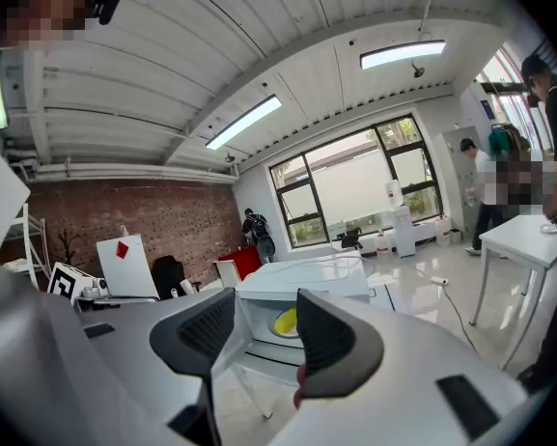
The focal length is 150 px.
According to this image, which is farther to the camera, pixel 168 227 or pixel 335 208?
pixel 335 208

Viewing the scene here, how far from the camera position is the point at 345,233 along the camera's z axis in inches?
109.97

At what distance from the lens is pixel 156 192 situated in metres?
2.074

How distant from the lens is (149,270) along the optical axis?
1319 millimetres

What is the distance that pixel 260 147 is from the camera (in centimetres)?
305.7

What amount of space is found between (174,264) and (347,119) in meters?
4.059

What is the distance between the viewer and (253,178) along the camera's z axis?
3494mm

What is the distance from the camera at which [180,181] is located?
2.517 metres

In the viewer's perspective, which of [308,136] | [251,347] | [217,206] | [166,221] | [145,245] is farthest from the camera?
[217,206]

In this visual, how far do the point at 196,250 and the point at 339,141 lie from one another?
12.337 ft

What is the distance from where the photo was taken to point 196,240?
2.618 m

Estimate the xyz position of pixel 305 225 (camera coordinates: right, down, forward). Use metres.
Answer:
(0.648, 0.058, 3.463)

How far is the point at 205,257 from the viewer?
8.900ft

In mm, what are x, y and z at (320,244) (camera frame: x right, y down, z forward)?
(943, 493, 3246)

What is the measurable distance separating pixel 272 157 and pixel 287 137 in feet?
1.903

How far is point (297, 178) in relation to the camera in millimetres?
3369

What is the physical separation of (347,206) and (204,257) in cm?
316.8

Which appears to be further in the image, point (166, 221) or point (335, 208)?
point (335, 208)

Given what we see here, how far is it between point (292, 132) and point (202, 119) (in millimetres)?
1917

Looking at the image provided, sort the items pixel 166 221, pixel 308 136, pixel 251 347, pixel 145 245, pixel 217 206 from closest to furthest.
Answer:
pixel 251 347 < pixel 145 245 < pixel 166 221 < pixel 308 136 < pixel 217 206

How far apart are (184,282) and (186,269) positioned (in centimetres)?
44.2

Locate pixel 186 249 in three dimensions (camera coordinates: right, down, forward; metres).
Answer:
(-1.702, 0.506, 2.400)

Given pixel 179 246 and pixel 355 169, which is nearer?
pixel 179 246
